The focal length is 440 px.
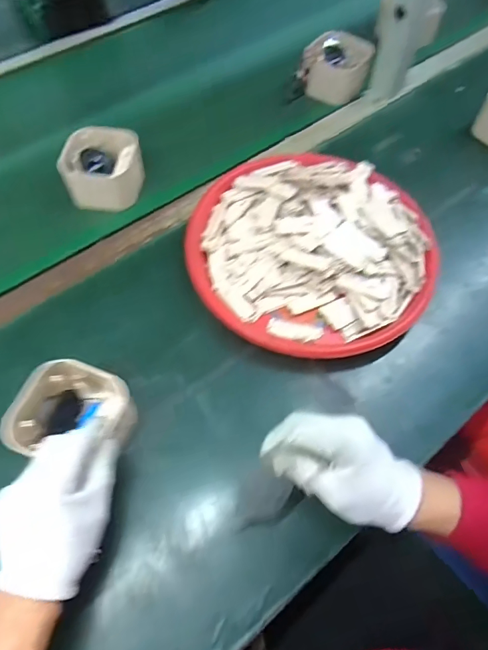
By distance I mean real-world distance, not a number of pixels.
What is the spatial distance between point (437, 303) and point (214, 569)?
38.5 centimetres

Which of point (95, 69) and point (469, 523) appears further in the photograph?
point (95, 69)

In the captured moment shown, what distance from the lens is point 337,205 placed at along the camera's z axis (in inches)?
20.96

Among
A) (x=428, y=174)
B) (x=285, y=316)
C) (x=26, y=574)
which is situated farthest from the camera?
(x=428, y=174)

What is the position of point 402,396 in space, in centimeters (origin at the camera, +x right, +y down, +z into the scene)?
(17.0, 7.6, 47.1)

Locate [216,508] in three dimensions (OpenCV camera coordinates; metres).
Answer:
(-0.026, 0.169, 0.406)

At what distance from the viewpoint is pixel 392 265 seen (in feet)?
1.68

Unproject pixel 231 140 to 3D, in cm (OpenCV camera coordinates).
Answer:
(-2.2, -31.8, 75.5)

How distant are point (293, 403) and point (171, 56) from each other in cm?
79.4

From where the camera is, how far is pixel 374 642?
0.48 meters

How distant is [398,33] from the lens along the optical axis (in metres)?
0.63

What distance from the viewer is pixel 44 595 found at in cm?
31.5

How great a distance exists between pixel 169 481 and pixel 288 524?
0.12 metres

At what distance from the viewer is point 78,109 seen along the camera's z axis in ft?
2.75

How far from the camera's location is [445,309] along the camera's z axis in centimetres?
53.1

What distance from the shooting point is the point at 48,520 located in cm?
32.8

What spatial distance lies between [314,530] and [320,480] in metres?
0.10

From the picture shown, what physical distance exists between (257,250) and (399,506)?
1.020 ft

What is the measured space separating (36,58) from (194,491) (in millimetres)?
819

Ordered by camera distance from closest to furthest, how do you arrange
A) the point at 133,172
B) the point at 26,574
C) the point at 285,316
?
the point at 26,574 < the point at 285,316 < the point at 133,172

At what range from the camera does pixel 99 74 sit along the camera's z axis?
2.817 ft

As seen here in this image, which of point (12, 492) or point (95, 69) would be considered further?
point (95, 69)

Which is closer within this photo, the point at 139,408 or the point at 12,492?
the point at 12,492
